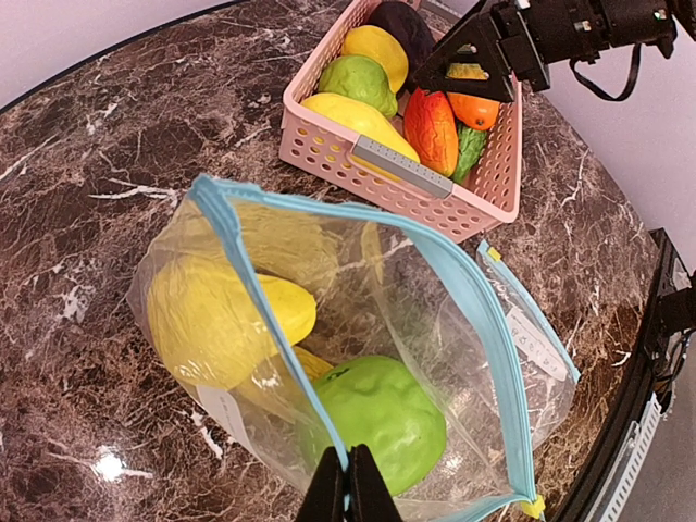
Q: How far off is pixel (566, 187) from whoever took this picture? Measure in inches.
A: ~17.9 in
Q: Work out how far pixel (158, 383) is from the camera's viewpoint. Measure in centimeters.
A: ~24.1 cm
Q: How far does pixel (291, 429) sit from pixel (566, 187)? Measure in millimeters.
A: ~483 mm
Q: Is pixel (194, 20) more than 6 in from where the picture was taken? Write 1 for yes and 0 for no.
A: 1
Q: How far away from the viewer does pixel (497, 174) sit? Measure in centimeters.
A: ~32.8 cm
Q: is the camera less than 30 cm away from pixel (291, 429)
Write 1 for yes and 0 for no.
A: 1
